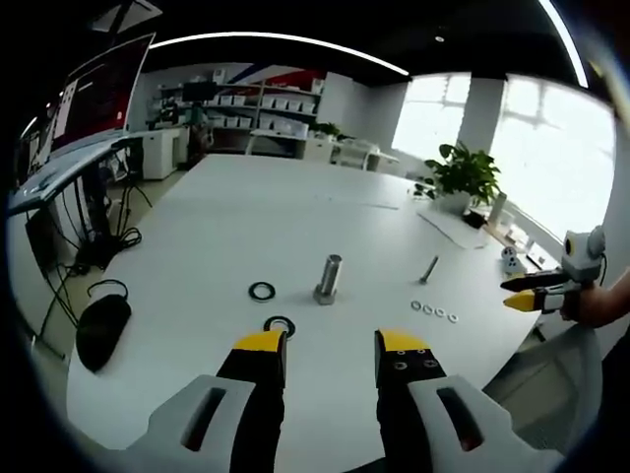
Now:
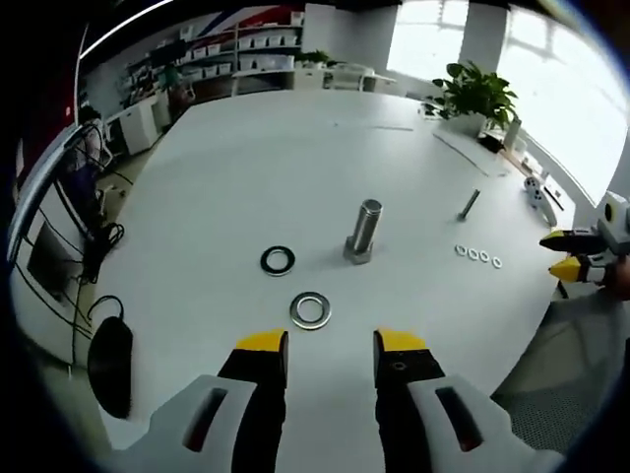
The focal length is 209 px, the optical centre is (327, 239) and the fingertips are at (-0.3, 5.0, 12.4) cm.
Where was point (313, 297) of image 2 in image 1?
[283, 321]
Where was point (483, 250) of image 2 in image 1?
[440, 307]
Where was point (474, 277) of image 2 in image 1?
[428, 328]
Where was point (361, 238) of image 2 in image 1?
[327, 284]
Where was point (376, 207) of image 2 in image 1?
[337, 260]
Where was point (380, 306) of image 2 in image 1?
[341, 339]
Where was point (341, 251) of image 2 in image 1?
[311, 294]
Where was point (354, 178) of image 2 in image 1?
[334, 244]
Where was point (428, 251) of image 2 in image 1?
[386, 303]
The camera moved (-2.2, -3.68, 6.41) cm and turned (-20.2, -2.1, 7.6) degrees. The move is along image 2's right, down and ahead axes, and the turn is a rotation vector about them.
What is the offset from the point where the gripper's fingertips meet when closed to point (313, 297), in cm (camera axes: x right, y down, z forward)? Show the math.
Match in image 1: (283, 321)
Lens distortion: too large to triangulate
Estimated depth: about 18.7 cm
Right of the camera: about -1.2 cm
Down from the camera: about 5.4 cm
Offset = (right, down, depth) - fingertips = (-1.2, 5.4, 18.7) - (-0.3, 5.0, 12.4) = (-0.9, 0.4, 6.3) cm
Is that point where the fingertips would close? no
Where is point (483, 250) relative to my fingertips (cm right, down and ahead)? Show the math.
Match in image 1: (440, 307)
Lens distortion: too large to triangulate
Estimated depth: about 24.6 cm
Right of the camera: about 23.3 cm
Down from the camera: about 1.7 cm
Offset = (right, down, depth) - fingertips = (23.3, 1.7, 24.6) - (-0.3, 5.0, 12.4) = (23.6, -3.3, 12.2) cm
Is that point where the fingertips would close? no
